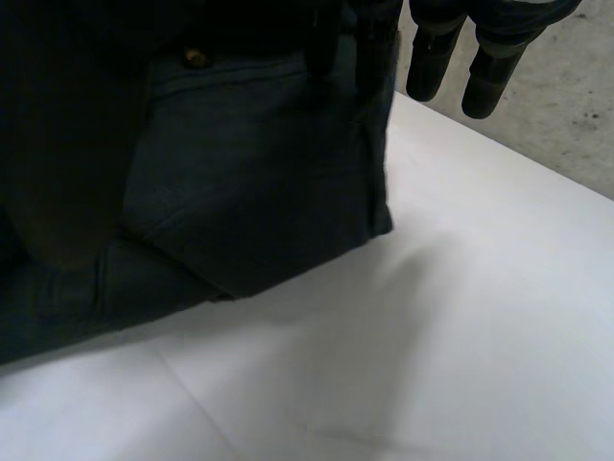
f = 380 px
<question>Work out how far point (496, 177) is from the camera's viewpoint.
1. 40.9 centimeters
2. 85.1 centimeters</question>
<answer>1. 40.9 centimeters</answer>
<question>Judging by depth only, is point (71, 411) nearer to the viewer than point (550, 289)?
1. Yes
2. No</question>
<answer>1. Yes</answer>
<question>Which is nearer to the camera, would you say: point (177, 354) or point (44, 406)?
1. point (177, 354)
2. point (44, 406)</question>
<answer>2. point (44, 406)</answer>
